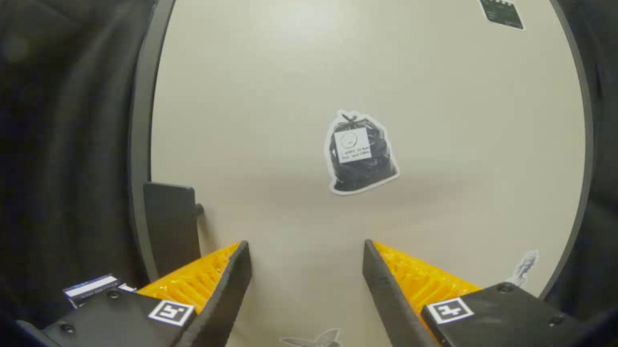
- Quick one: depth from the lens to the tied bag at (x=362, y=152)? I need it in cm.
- It's roughly 15.9 cm from the lens.
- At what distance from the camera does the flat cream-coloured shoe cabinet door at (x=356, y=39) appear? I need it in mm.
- The camera is 156 mm from the flat cream-coloured shoe cabinet door at (x=356, y=39).
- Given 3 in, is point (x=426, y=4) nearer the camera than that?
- No
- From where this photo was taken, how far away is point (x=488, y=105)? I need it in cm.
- Close to 14.7 cm.
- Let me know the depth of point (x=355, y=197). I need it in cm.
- Roughly 16.1 cm.
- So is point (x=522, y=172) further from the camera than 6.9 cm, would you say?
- Yes
